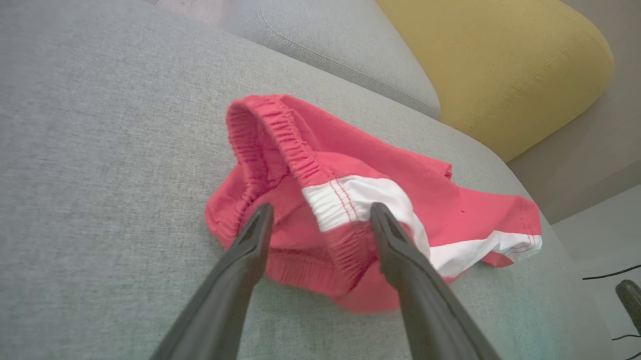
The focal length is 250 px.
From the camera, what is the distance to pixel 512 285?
27.3 cm

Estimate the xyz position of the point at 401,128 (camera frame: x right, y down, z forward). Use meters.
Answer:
(0.113, -0.089, 0.344)

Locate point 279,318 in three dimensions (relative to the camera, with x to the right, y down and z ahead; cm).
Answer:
(-2.4, 7.2, 13.8)

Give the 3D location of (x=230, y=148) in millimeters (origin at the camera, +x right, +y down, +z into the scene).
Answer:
(-67, -31, 180)

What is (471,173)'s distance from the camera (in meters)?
0.384

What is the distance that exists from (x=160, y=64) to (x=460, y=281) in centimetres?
32.6

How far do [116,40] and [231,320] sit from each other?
24.6 centimetres

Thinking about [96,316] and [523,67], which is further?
[523,67]

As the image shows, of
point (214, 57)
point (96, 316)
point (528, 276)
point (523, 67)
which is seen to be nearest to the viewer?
point (96, 316)

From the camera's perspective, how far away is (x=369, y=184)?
0.113 metres

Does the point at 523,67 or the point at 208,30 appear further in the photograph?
the point at 523,67

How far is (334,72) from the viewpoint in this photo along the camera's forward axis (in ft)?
1.674

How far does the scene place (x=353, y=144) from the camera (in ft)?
0.498

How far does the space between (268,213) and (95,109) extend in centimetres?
14.5

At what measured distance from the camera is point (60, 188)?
0.118 m

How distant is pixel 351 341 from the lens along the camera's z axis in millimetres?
152

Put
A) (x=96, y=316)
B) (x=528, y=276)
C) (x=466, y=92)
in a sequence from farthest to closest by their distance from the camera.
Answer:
(x=466, y=92)
(x=528, y=276)
(x=96, y=316)

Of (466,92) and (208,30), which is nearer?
(208,30)

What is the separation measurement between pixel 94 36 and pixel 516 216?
1.327ft

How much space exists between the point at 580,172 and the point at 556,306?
1.940ft

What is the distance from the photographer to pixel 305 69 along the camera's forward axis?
32.7 cm

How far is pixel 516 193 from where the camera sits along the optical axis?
1.523 ft

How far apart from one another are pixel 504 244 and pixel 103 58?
37.5 cm
